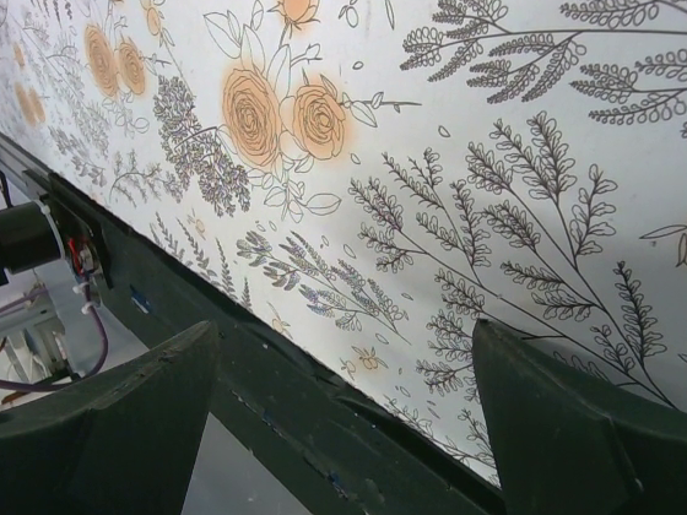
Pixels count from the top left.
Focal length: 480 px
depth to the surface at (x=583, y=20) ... 0.10 m.
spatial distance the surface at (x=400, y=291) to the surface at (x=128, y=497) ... 0.11 m.
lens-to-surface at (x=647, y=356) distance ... 0.12 m.
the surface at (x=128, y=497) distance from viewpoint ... 0.09 m.
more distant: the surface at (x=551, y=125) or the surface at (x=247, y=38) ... The surface at (x=247, y=38).
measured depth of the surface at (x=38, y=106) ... 0.41 m.
